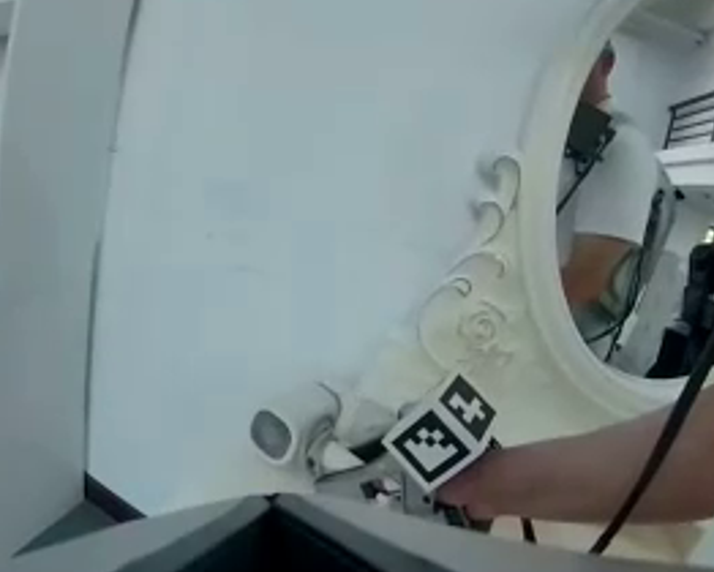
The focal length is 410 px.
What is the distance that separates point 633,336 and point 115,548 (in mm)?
691

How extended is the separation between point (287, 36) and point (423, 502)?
0.674m

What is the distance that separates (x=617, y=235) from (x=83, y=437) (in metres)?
1.254

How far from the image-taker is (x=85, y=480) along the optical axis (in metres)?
0.978

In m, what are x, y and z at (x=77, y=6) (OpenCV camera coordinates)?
(-0.447, -0.496, 0.523)

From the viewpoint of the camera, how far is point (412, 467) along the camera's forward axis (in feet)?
1.165

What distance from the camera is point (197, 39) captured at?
642 millimetres

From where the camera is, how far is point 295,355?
2.355 ft

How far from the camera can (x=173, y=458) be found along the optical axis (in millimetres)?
856

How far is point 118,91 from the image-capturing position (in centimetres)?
69.2

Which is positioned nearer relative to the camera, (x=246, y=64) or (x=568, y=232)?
(x=568, y=232)

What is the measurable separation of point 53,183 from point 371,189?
0.571 metres

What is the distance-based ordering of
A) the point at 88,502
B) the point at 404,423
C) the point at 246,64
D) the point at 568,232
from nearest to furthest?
the point at 404,423 < the point at 568,232 < the point at 246,64 < the point at 88,502

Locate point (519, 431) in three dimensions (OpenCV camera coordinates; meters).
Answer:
(0.247, 0.212, 0.599)

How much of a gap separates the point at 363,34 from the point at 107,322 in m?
0.789

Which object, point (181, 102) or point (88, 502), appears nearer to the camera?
point (181, 102)

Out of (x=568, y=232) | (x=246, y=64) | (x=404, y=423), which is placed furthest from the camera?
(x=246, y=64)

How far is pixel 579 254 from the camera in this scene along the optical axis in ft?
1.876

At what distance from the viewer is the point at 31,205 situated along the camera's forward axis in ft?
1.889

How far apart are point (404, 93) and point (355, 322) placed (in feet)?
1.179

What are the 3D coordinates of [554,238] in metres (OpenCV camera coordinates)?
(0.262, -0.063, 0.544)

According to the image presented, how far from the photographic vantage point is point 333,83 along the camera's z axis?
1.993 ft

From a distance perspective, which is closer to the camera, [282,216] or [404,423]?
[404,423]
